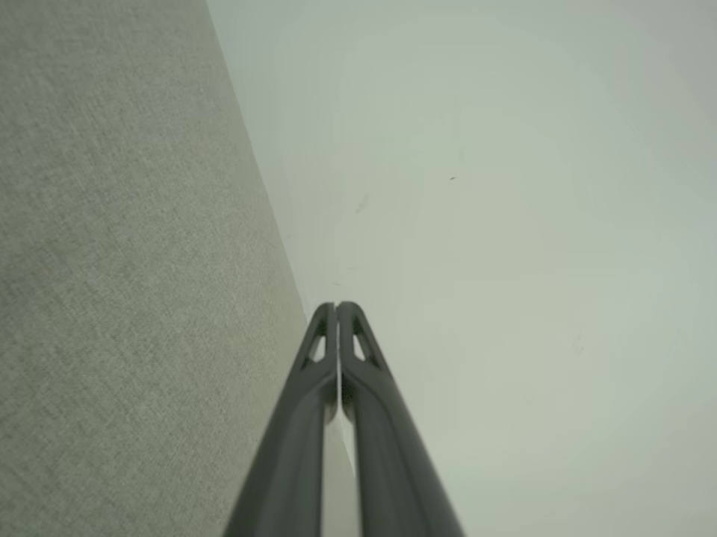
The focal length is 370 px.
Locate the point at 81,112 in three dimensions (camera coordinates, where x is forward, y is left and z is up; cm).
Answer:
(13.9, 11.6, 6.5)

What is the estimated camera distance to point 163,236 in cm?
18.1

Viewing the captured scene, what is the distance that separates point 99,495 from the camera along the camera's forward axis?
5.19 inches

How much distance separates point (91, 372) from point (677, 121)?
63.8 cm

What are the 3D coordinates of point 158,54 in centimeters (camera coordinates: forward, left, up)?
(19.7, 11.6, 12.5)

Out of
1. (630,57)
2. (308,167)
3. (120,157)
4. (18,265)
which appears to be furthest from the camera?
(308,167)

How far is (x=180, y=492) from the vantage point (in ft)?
0.574

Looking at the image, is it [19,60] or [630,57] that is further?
[630,57]

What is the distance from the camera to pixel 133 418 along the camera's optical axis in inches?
5.93

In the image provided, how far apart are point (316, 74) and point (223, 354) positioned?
17.89 inches

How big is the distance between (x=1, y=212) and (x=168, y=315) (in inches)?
3.38

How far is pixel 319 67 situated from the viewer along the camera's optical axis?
20.41 inches

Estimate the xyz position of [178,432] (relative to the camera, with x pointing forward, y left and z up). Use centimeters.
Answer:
(17.7, 9.0, -8.2)

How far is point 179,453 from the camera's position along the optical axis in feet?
0.579

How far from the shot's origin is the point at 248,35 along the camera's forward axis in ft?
1.682

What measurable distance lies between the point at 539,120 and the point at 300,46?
0.345 m

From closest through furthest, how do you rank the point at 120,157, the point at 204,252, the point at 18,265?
the point at 18,265 < the point at 120,157 < the point at 204,252

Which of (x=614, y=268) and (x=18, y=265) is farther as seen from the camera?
(x=614, y=268)

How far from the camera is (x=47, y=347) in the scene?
11.8 centimetres

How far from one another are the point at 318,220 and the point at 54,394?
0.517m

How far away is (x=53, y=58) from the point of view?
0.420 feet

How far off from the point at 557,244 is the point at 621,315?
0.162 m

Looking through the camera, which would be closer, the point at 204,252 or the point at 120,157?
the point at 120,157
